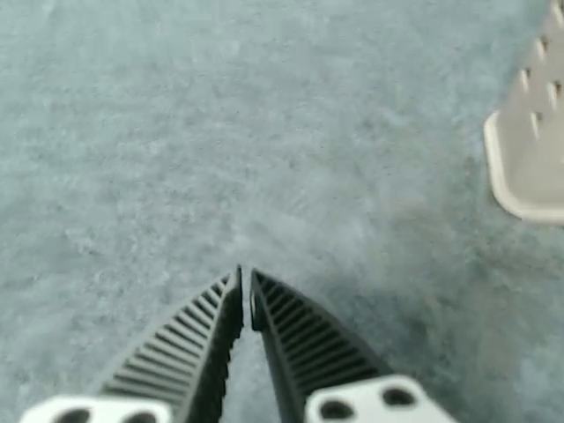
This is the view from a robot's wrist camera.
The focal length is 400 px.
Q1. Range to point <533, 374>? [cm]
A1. Somewhere near 15.8 cm.

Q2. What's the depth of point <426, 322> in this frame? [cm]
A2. I'd say 17.1 cm.

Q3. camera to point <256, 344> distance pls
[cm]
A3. 17.3 cm, roughly.

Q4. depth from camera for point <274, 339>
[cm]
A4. 9.4 cm from the camera.

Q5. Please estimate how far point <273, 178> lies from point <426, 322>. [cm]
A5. Approximately 10.1 cm.

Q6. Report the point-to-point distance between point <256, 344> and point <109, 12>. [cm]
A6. I'd say 25.7 cm.

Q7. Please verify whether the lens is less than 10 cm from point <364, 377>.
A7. yep

